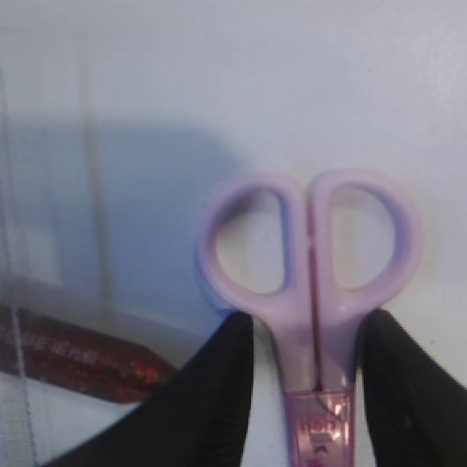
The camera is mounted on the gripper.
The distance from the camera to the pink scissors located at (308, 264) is 109 mm.
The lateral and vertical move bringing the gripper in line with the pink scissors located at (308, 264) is 0 mm right and 24 mm up.
